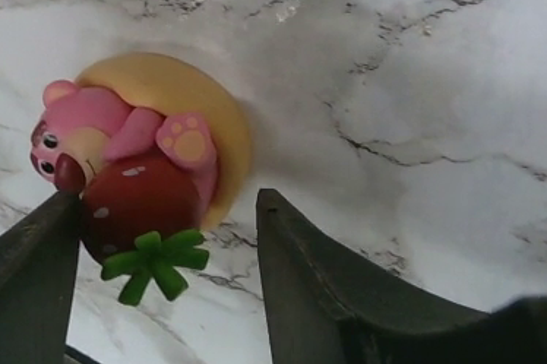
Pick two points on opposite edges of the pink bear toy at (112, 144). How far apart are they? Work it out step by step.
True size ≈ 5.3 cm
Opposite edges: (34, 129), (217, 166)
Size in the image = sqrt((217 - 34)^2 + (166 - 129)^2) = 187 px
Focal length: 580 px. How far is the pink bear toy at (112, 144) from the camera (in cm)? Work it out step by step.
Distance = focal length * true size / size in the image = 580 * 5.3 / 187 = 16.4 cm
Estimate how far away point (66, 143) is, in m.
0.154
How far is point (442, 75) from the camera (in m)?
0.137
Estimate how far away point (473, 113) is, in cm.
13.7
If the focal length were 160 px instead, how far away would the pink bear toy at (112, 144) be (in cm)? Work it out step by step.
Distance = focal length * true size / size in the image = 160 * 5.3 / 187 = 4.5 cm
